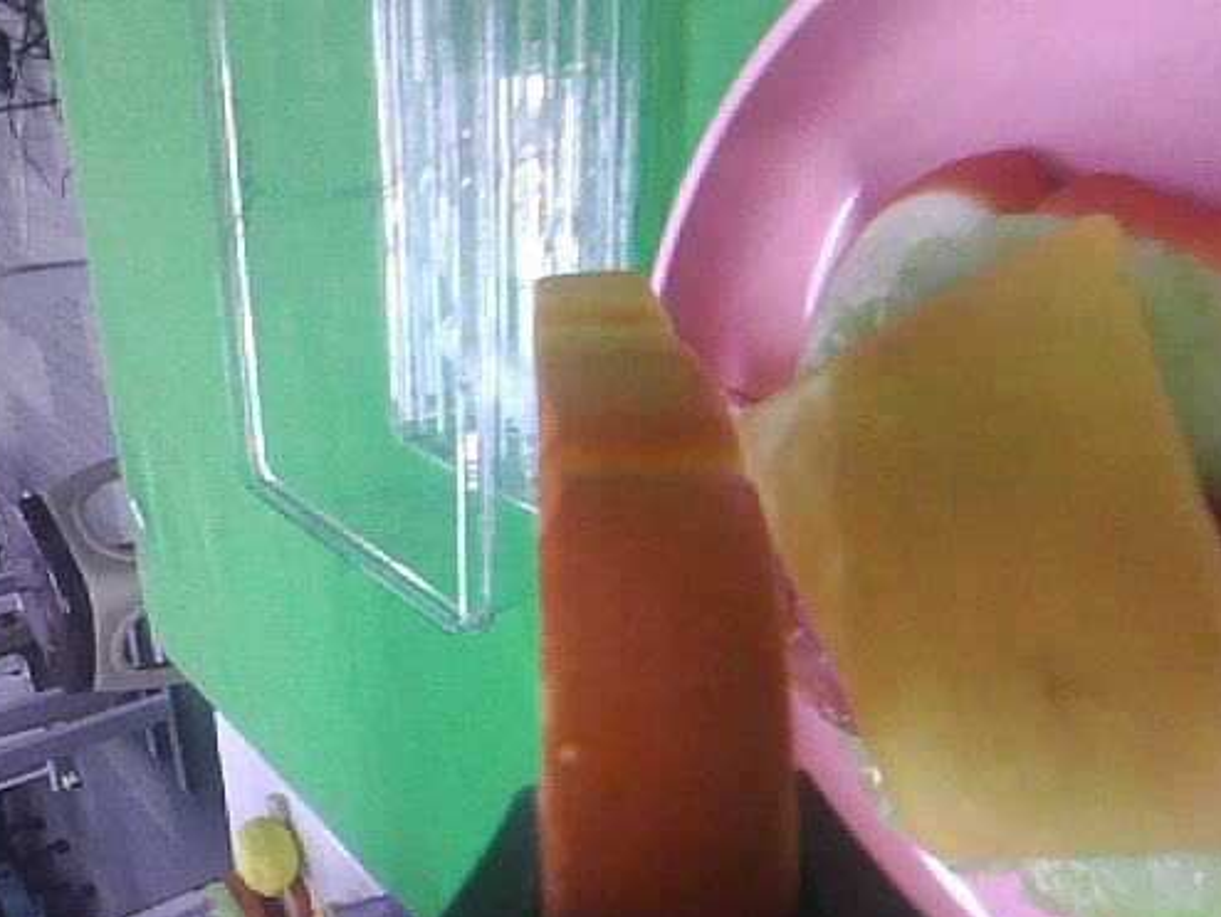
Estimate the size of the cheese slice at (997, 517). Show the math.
Physical size: about 7.5 cm
Edges: (919, 309), (1123, 850)
Apparent size = sqrt((1123 - 919)^2 + (850 - 309)^2) = 578 px
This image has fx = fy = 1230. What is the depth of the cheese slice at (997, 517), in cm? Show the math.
Distance from the camera = focal length * physical size / apparent size = 1230 * 7.5 / 578 = 16.0 cm
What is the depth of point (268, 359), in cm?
37.2
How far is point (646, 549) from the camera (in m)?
0.089
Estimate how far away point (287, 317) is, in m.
0.396
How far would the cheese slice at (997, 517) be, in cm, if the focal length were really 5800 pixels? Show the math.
Distance from the camera = focal length * physical size / apparent size = 5800 * 7.5 / 578 = 75.3 cm
